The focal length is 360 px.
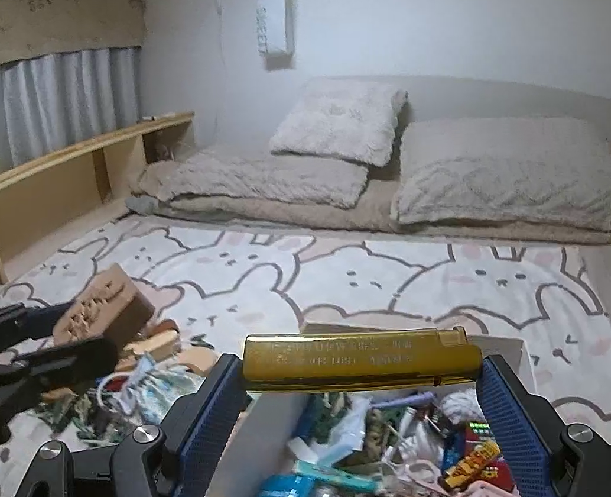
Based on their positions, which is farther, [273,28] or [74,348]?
[273,28]

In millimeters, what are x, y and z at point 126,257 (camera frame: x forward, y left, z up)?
(952, 514, -21)

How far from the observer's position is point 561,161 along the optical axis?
2.636 feet

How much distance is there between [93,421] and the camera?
0.432m

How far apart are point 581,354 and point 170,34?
186.9cm

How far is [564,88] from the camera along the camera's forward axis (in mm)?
967

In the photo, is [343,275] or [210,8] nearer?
[343,275]

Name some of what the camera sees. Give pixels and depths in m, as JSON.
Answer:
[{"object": "low wooden shelf", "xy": [65, 182], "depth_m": 1.207}, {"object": "white container", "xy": [242, 454], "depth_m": 0.292}, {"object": "coaster", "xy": [103, 309], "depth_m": 0.166}]

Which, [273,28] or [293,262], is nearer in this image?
[293,262]

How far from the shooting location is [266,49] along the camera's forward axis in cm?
121.0

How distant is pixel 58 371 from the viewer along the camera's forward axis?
124mm

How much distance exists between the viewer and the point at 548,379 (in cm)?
40.5

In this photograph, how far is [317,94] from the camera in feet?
3.884

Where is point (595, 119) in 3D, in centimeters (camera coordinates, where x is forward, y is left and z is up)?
(95.7, -103.1, 49.5)

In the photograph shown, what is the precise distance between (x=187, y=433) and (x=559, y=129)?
1203 millimetres

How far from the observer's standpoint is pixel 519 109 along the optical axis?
1.068 m

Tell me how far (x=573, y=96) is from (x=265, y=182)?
1123 millimetres

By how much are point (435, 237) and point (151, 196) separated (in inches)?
37.41
